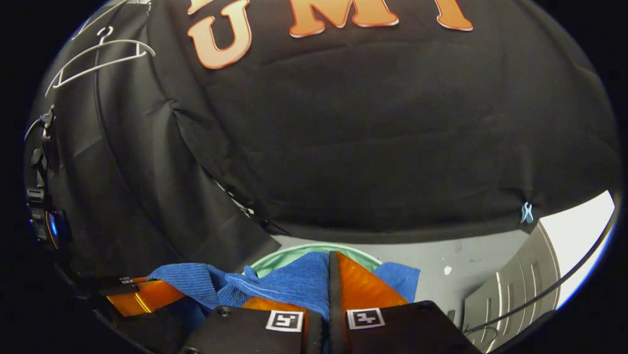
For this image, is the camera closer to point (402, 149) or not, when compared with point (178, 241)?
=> Yes.
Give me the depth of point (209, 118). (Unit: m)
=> 0.812 m.
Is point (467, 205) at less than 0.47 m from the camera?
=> No.
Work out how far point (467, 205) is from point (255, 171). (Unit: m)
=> 1.095 m.
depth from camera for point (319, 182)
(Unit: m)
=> 0.899 m.
